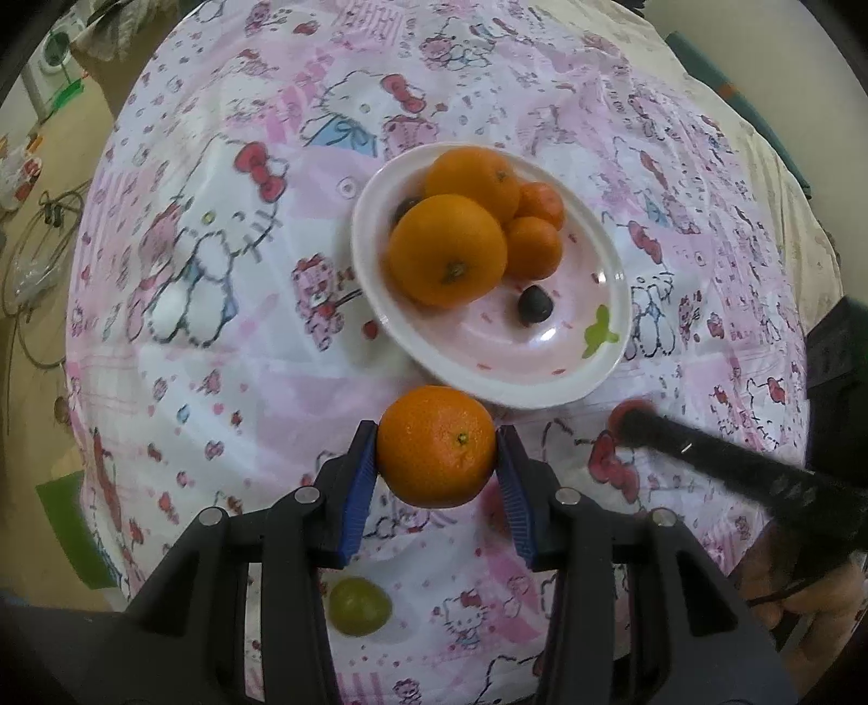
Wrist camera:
Is this statement true or false: the green grape at (x=359, y=605) is not to the left of the dark grape at (x=535, y=305)?

false

When the dark grape at (x=535, y=305) is spotted before the green grape at (x=359, y=605) during a straight side-to-side glance across the photo, toward which side, left or right, is the glance moving?

left

After a left-right mirror of this image, would the part of the white plate at (x=569, y=382) sit in the left or right half?

left

Would shoving the white plate at (x=569, y=382) rightward bring it closer to the middle of the picture?

no

